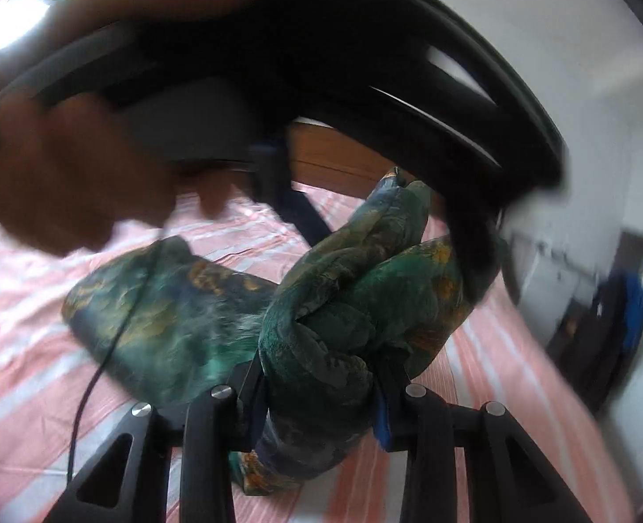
**Okay, the surface at [519, 264] versus the surface at [468, 337]: which one's closer to the camera?**
the surface at [468, 337]

**Along the viewing direction, how far away is the surface at [174, 415]? Report lengths in mm. A rough figure will do.**
61 mm

**Looking at this photo, what's the depth of the surface at [499, 383]? Report lengths in mm. A rough figure will do.**
373 mm

**Range to the surface at [392, 291]? Report lengths in mm. A rough figure will do.**
90 mm

